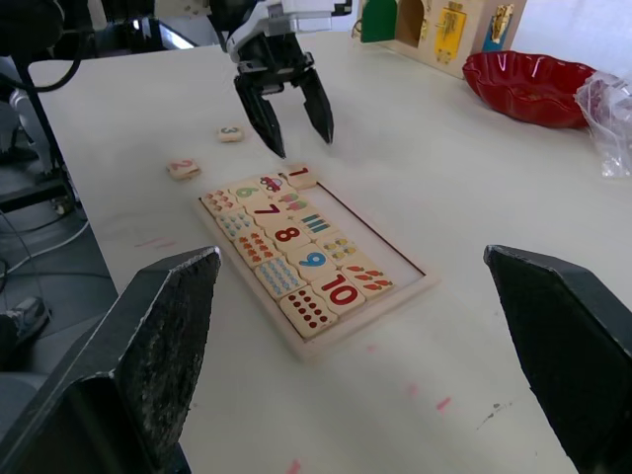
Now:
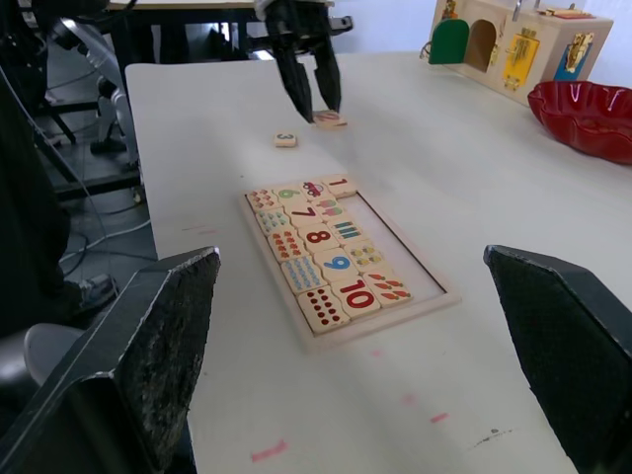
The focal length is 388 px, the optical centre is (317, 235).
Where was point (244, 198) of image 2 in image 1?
[199, 203]
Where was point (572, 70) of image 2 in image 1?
[497, 41]
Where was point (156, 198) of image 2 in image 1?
[98, 214]
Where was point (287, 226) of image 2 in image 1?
[253, 227]
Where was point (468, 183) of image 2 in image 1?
[422, 160]
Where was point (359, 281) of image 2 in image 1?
[339, 276]
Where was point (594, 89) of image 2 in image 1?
[519, 58]
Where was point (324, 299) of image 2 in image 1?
[307, 301]
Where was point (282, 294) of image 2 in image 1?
[262, 302]
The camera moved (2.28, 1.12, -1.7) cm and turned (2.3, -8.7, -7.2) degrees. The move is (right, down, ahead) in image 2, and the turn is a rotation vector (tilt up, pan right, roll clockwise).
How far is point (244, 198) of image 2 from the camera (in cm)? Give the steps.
In image 1: (199, 203)
Lens distortion: small
With the camera's turn undone = (199, 203) rotated by (-2.3, 8.7, 7.2) degrees = (265, 209)
Parallax in x = 265 - 244 = 21 px
Pixels from centre = 265 - 317 = -52 px
Depth = (focal length * move right - pixels from centre * move ahead) / parallax = (388 * 2.28 - (-52) * (-1.7)) / 21 = (884.64 - 88.4) / 21 = 796.24 / 21 = 37.9 cm
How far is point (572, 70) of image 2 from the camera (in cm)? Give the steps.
In image 1: (497, 41)
Lens distortion: small
With the camera's turn undone = (497, 41) rotated by (-2.3, 8.7, 7.2) degrees = (595, 73)
Parallax in x = 595 - 572 = 23 px
Pixels from centre = 595 - 317 = 278 px
Depth = (focal length * move right - pixels from centre * move ahead) / parallax = (388 * 2.28 - 278 * (-1.7)) / 23 = (884.64 - (-472.6)) / 23 = 1357.24 / 23 = 59.0 cm
